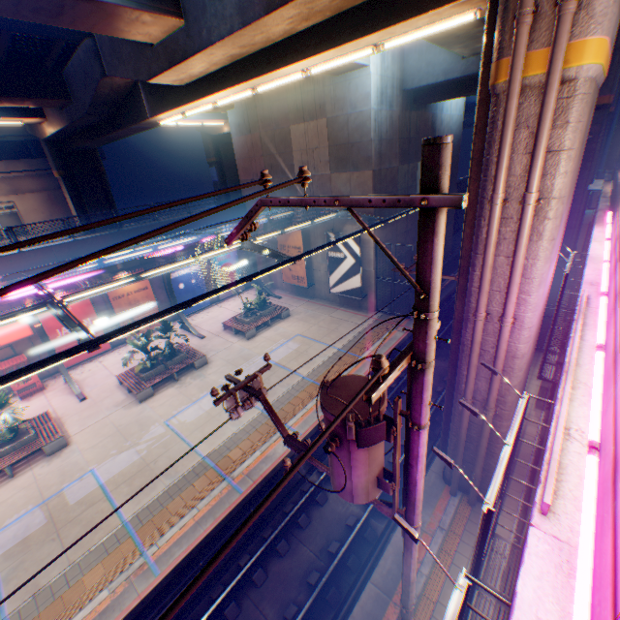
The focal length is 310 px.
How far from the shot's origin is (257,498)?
10992 mm

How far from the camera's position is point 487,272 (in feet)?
21.6

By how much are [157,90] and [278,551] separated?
60.4ft

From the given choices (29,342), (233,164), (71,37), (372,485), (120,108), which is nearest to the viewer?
(372,485)

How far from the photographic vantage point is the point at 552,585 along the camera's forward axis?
2.78 meters

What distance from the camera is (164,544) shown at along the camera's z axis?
30.7 ft

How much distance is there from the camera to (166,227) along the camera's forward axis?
2068 millimetres

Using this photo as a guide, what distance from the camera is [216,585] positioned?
934 cm

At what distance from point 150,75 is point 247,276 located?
26.0 ft

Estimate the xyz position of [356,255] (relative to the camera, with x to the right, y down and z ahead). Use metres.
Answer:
(2.92, -3.47, 19.66)

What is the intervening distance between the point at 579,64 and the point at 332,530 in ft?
42.5

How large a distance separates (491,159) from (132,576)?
45.1ft

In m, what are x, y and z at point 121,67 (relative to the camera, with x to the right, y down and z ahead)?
(-7.20, -9.27, 11.84)

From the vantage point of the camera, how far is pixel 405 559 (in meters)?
4.53

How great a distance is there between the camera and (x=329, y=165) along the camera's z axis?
1933 centimetres

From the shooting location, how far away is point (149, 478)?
1146 cm

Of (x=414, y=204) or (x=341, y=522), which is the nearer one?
(x=414, y=204)

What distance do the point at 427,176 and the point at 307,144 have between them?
1995cm

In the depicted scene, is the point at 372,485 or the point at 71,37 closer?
the point at 372,485

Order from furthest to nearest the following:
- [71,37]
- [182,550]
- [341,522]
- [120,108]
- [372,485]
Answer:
[120,108] → [71,37] → [341,522] → [182,550] → [372,485]

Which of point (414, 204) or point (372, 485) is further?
point (372, 485)

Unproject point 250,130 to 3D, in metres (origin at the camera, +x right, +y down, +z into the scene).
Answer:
(-4.31, -12.99, 22.41)

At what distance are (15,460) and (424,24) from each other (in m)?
19.4
